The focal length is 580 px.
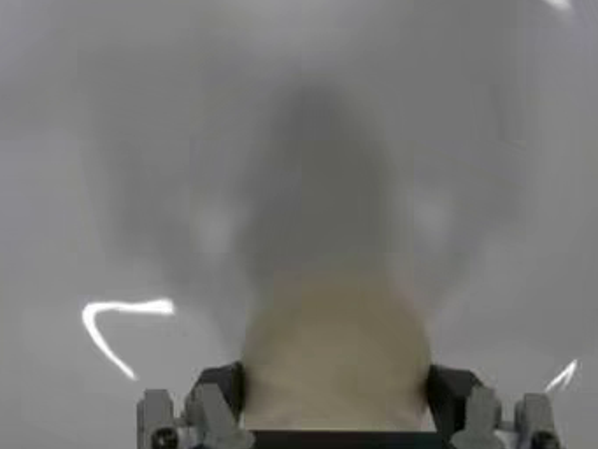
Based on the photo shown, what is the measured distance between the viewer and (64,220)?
24.0 centimetres

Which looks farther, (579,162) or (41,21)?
(579,162)

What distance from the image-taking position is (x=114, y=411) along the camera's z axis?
24.8 cm

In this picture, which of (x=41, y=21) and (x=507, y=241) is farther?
(x=507, y=241)

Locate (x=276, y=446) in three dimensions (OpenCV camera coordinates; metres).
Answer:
(-0.006, 0.061, 0.157)

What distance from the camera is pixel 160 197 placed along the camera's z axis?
244 millimetres

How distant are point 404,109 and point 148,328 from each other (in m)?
0.146

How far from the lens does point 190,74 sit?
0.240m

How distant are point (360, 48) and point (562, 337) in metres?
0.164

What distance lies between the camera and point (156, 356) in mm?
250

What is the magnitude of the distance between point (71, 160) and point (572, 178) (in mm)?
220

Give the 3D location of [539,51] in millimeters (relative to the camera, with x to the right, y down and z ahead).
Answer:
(105, -75, 250)

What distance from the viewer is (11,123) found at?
0.234 metres

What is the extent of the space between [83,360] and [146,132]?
0.101 m

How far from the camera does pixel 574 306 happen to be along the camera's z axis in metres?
0.268

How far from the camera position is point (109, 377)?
0.248 m

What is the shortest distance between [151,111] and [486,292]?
0.169 meters

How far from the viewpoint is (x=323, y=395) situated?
19.7 cm

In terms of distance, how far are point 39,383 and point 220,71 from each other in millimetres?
153

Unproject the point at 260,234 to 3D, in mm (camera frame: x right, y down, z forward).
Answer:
(-17, 4, 250)
